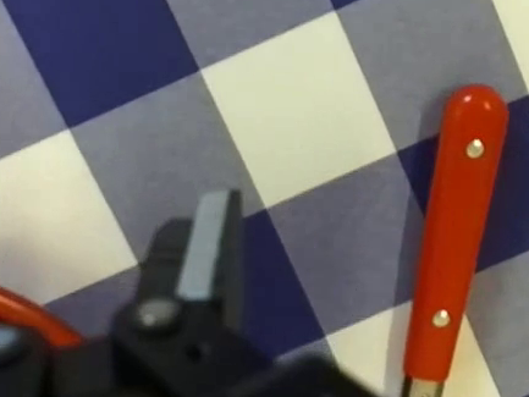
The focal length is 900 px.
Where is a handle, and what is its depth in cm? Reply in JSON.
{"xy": [474, 122], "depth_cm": 24.5}
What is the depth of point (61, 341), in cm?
21.5
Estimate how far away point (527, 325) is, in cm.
27.1
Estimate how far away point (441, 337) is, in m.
0.258
